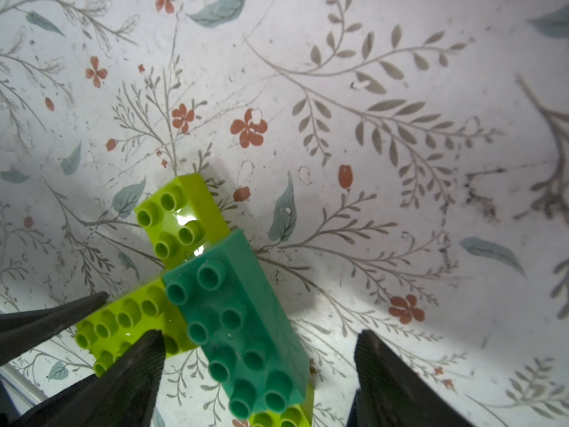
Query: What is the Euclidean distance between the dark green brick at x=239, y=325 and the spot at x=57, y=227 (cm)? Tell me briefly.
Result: roughly 16.0 centimetres
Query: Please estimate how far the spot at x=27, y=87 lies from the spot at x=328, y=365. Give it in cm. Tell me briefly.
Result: Approximately 23.4 centimetres.
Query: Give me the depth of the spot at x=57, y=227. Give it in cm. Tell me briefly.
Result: 15.0 centimetres, roughly.
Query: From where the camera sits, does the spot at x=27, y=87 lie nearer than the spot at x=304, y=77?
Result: No.
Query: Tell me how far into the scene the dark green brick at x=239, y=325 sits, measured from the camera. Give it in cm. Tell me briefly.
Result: I'd say 8.4 centimetres.
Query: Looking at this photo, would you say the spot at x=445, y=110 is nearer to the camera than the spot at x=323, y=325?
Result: Yes.
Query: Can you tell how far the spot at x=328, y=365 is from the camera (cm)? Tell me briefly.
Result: Around 13.1 centimetres.
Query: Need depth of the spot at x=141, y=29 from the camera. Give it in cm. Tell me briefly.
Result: Depth: 11.0 centimetres.
